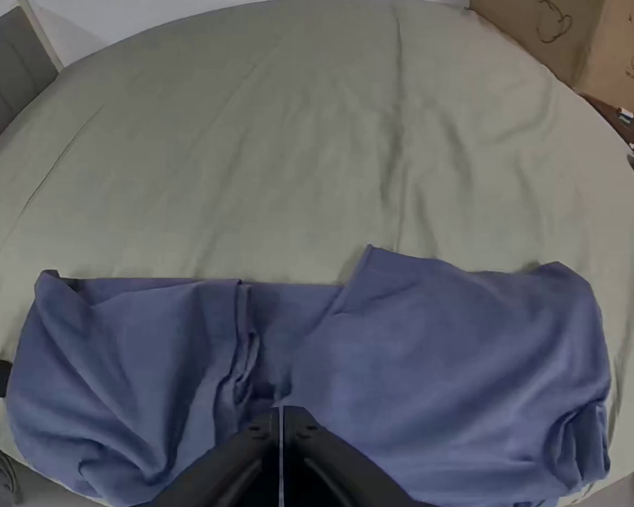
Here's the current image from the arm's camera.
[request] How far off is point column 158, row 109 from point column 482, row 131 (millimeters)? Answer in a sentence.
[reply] The actual distance between point column 482, row 131 and point column 158, row 109 is close to 427 millimetres.
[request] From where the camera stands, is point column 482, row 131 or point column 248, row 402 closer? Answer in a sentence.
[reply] Looking at point column 482, row 131 and point column 248, row 402, the camera sits closer to point column 248, row 402.
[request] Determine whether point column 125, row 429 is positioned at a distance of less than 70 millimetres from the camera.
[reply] no
